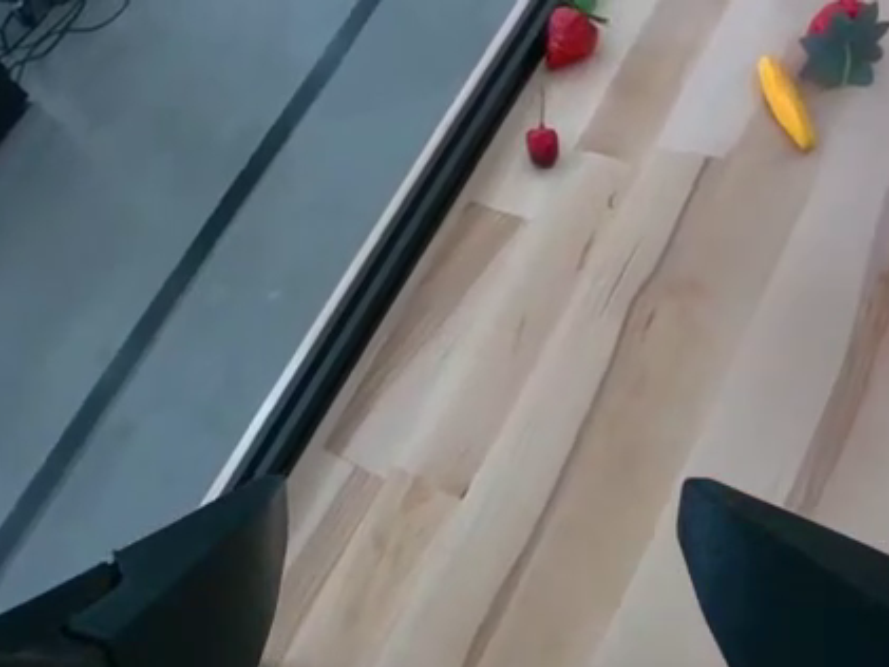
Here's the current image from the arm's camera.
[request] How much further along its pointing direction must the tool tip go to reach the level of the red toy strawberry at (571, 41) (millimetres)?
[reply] 373
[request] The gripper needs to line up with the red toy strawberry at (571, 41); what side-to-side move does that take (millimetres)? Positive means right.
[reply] 79
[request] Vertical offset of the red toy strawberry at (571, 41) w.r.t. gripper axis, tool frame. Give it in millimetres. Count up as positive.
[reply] 113
